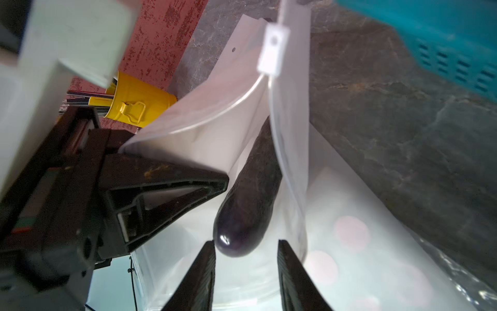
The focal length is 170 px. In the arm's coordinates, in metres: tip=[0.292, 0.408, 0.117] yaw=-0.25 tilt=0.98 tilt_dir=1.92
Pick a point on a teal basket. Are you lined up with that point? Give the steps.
Teal basket: at (447, 30)
Going straight down, the gripper lands at: (312, 233)
Error right in the picture ≈ 0.089 m
Error up in the picture ≈ 0.072 m
Picture right, in the arm's axes = (cos(yaw), sin(yaw)) = (cos(-0.25), sin(-0.25)) = (0.969, -0.247)
Picture up, in the arm's axes = (-sin(yaw), cos(yaw)) = (0.247, 0.969)
Move = error right × picture right + error up × picture up = 0.089 × (0.969, -0.247) + 0.072 × (0.247, 0.969) = (0.104, 0.048) m
Target = tip + move = (0.292, 0.408) + (0.104, 0.048) = (0.396, 0.456) m
Distance to move = √(0.104² + 0.048²) = 0.115 m
Lined up (within 0.02 m)? 0.115 ≥ 0.02, so no
